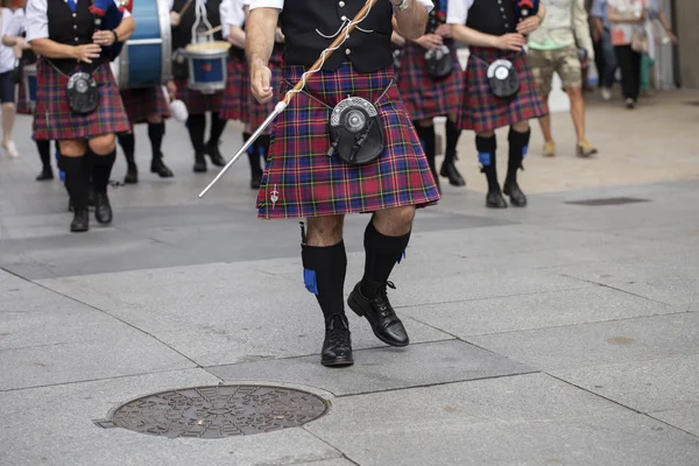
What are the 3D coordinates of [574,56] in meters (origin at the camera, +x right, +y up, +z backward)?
(1.89, 1.48, -16.27)

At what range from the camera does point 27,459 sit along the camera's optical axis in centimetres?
520

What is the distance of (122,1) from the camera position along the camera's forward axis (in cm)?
1157

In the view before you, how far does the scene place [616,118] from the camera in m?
21.0

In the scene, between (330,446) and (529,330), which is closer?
(330,446)

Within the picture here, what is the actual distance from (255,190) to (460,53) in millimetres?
8837

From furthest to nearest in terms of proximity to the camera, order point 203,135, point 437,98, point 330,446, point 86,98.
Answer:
1. point 203,135
2. point 437,98
3. point 86,98
4. point 330,446

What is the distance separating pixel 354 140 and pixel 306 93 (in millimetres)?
279

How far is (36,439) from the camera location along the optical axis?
5438mm

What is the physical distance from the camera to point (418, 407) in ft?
18.9

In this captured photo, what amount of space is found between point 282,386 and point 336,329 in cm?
51

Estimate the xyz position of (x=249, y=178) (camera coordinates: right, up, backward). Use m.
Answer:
(-0.81, 0.44, -15.81)

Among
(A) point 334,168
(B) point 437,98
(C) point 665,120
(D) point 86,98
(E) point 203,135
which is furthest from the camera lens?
(C) point 665,120

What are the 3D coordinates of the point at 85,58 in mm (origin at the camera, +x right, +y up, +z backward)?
(-1508, 995, -11100)

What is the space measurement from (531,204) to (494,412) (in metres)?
7.19

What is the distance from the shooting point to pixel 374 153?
6.50 metres

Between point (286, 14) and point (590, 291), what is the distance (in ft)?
7.33

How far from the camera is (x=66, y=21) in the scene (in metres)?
11.1

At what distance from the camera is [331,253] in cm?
672

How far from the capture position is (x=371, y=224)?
6828 millimetres

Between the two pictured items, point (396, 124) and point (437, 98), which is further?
point (437, 98)

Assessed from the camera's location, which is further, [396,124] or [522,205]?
[522,205]

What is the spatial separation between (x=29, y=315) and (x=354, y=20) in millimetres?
2313
